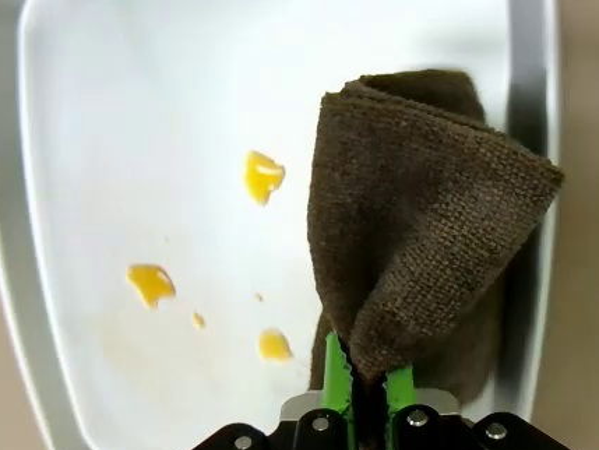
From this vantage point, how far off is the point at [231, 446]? 96 millimetres
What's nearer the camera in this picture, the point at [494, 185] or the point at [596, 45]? The point at [494, 185]
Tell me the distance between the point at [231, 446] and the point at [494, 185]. 79 millimetres
